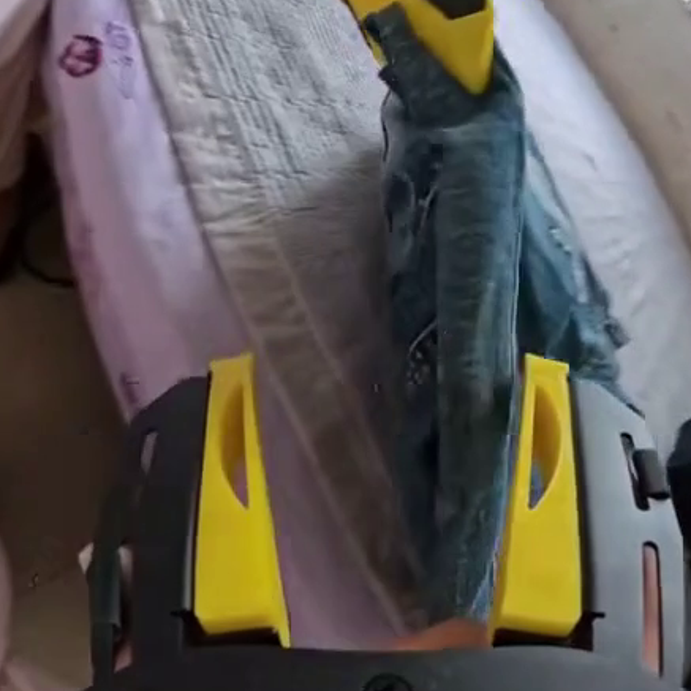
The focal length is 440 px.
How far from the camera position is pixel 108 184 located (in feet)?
0.752

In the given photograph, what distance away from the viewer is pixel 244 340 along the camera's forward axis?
23.6 centimetres

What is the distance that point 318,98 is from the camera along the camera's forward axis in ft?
1.076

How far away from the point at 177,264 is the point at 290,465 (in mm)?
123

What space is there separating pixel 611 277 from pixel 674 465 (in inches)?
13.20

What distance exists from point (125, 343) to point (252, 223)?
99 mm

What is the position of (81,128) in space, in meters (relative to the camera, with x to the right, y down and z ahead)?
(-0.165, -0.132, 0.232)

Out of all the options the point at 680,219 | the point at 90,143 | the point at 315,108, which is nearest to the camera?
the point at 90,143

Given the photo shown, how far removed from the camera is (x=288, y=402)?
0.775 ft

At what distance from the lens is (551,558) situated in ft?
0.205

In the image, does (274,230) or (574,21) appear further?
(574,21)

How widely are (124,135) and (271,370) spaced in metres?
0.168

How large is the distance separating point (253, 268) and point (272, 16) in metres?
0.258

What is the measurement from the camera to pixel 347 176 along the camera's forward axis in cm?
31.6

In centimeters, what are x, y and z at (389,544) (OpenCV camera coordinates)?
(2.4, 11.4, 23.8)

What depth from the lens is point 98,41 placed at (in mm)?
238

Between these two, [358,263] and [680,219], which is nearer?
[358,263]

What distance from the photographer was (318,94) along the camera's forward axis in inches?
13.01

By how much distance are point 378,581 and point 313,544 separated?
1.79 inches

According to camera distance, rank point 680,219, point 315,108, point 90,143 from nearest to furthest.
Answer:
point 90,143, point 315,108, point 680,219

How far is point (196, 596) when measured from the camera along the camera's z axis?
6.2cm

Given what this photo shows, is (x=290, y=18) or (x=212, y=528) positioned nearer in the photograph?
(x=212, y=528)

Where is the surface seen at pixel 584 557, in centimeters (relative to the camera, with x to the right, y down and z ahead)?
(3.9, 3.5, 6.2)
